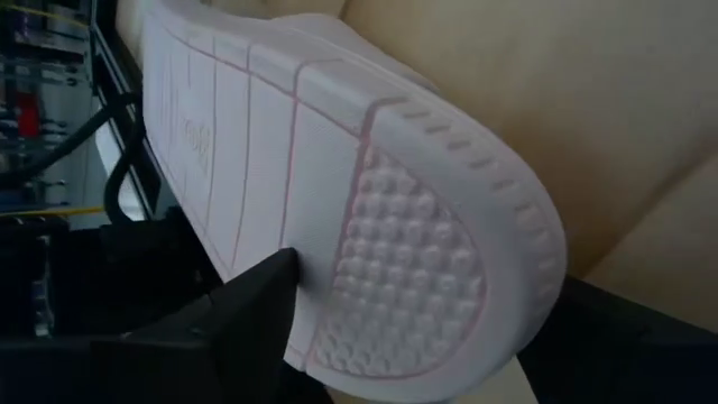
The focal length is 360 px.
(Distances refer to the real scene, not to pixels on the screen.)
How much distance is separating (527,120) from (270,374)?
0.336 feet

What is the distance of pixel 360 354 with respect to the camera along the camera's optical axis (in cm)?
9.4

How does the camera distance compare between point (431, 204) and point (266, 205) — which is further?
point (266, 205)

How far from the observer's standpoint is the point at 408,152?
0.238 ft

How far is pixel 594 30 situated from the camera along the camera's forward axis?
0.099 m

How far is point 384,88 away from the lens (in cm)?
8.1

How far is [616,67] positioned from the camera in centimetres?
9.7

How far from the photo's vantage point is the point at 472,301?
0.071m

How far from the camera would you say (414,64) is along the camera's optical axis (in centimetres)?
13.9

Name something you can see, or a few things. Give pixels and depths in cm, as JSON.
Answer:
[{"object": "ribbed sole", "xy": [370, 213], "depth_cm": 8.2}]

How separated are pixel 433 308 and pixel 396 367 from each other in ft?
0.069

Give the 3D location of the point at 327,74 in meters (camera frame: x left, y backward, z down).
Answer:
(0.008, -0.086, -0.031)

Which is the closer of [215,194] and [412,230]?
[412,230]

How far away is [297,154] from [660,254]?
9.8 centimetres

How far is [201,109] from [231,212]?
0.044 m

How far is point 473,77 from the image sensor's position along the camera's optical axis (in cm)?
12.4

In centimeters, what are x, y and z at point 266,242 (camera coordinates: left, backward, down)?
(3.0, -11.5, 1.2)

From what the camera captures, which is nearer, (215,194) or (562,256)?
(562,256)
